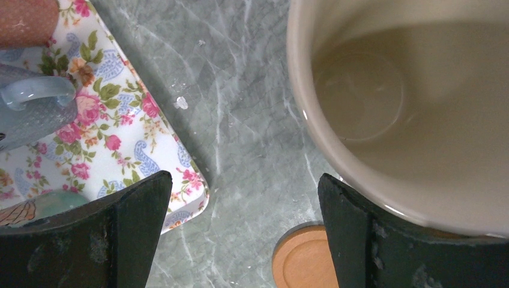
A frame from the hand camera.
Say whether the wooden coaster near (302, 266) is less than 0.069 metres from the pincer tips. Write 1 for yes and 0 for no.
0
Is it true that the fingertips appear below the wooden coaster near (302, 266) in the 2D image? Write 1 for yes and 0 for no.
0
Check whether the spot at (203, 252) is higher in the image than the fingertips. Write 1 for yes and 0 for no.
0
